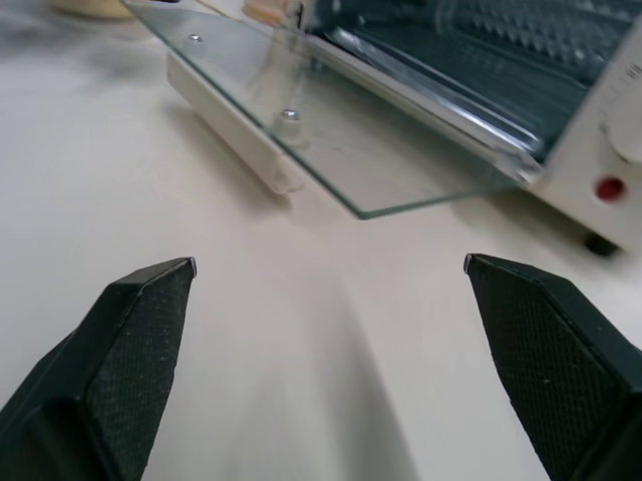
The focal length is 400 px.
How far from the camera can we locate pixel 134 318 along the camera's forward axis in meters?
0.070

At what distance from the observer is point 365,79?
0.300 meters

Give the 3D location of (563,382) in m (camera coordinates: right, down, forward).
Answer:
(0.042, 0.024, 0.066)

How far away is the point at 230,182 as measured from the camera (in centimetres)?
22.6

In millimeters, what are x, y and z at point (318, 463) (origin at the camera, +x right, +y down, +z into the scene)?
(1, 69, 120)

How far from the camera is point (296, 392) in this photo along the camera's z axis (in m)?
0.138

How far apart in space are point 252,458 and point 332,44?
0.332 metres

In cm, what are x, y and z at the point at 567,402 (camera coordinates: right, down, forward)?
(4.2, 2.7, 6.5)

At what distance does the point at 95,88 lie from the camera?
0.279 metres

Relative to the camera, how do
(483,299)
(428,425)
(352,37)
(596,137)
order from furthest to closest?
1. (352,37)
2. (596,137)
3. (428,425)
4. (483,299)

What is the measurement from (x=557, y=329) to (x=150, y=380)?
0.074 metres

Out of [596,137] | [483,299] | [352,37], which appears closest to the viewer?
[483,299]

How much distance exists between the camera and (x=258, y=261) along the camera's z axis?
18.6cm

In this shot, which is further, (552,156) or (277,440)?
(552,156)

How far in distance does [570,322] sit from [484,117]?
0.223 metres

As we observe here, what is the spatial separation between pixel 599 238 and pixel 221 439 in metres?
0.244

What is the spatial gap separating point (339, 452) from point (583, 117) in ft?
0.714

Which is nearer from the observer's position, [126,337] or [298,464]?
[126,337]

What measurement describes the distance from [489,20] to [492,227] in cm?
28.4

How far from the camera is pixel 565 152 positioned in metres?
0.226

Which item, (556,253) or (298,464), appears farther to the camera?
(556,253)

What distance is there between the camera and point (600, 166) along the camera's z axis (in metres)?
0.217

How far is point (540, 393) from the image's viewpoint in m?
0.072
